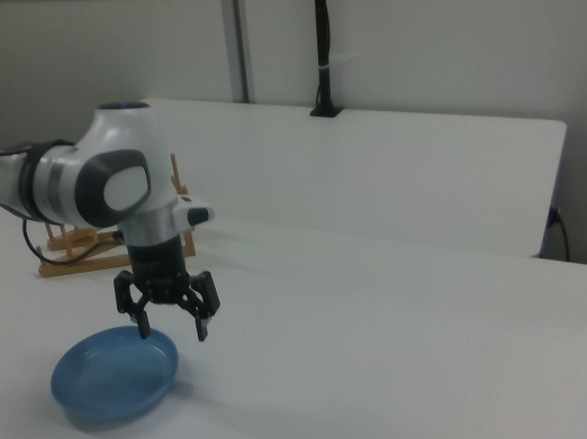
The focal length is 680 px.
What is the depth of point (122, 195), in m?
0.797
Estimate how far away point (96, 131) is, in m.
0.809
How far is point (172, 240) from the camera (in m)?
0.915
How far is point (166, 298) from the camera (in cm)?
95.4
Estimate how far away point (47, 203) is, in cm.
80.1
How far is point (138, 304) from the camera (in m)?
0.968
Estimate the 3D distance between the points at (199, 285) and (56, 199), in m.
0.236
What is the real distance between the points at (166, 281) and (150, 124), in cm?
22.3
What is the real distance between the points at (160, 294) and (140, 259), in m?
0.072
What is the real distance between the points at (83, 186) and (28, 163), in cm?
9.6
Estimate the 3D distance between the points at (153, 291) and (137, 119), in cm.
24.8
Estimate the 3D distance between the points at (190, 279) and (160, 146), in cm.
19.0
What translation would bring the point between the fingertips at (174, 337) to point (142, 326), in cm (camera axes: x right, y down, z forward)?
-4.7, -1.7, -0.1
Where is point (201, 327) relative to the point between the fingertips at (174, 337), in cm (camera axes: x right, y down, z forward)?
4.1, -1.8, -3.3
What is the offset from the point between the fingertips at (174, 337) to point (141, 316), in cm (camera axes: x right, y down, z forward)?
-4.9, -3.1, -0.3
